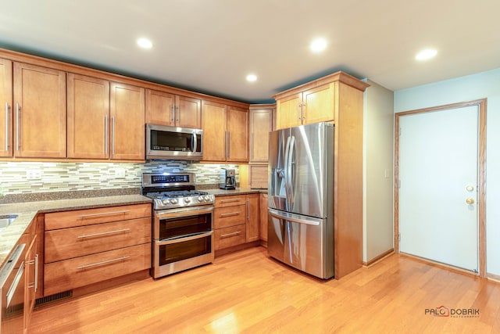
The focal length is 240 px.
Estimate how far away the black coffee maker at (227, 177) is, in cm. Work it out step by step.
Opposite edges: (227, 168), (227, 190)
Physical size ≈ 33.9 cm
Size in the image = 190 - 168 = 22 px
Depth = focal length · physical size / size in the image = 240 · 33.9 / 22 = 369.8 cm
